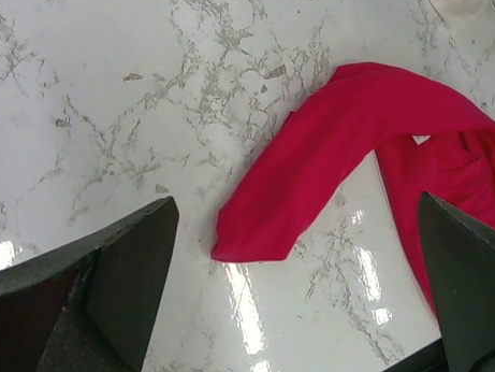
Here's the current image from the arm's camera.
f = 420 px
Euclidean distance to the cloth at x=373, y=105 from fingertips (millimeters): 260
